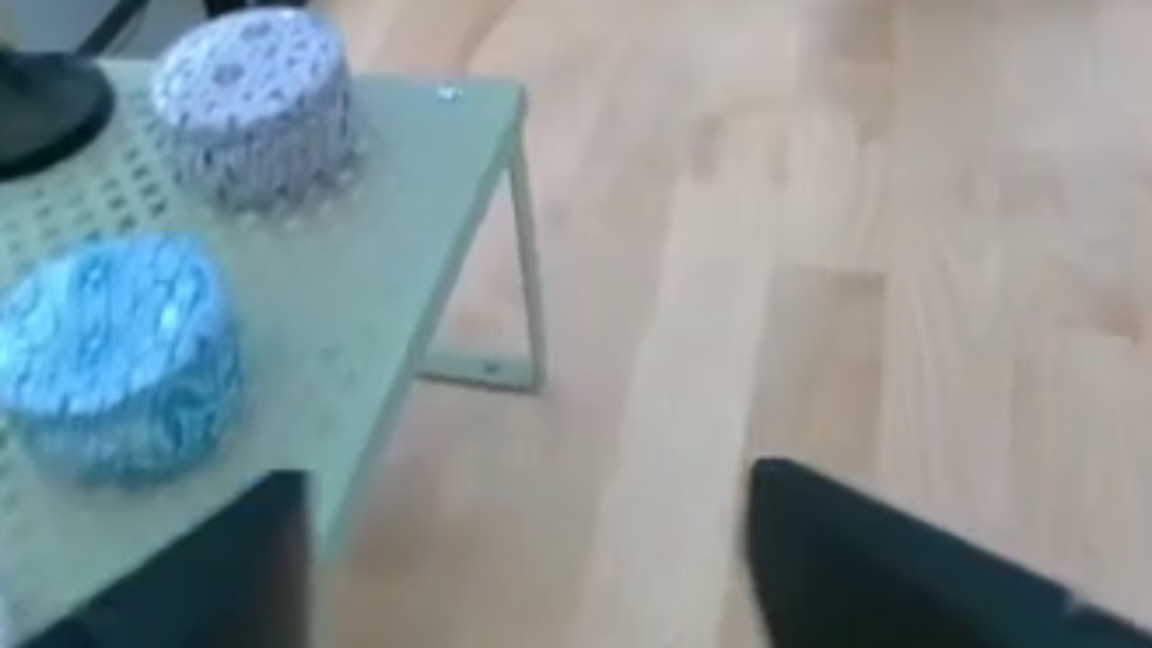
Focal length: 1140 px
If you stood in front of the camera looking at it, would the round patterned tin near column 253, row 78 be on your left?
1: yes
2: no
2
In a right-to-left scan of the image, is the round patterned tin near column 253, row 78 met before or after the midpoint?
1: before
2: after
2
